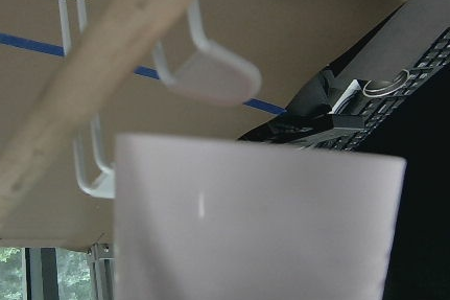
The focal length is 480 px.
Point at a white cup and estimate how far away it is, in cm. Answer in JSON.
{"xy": [254, 246], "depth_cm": 9.6}
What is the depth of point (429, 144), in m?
0.430
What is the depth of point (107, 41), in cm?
9.1
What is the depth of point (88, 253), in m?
0.713
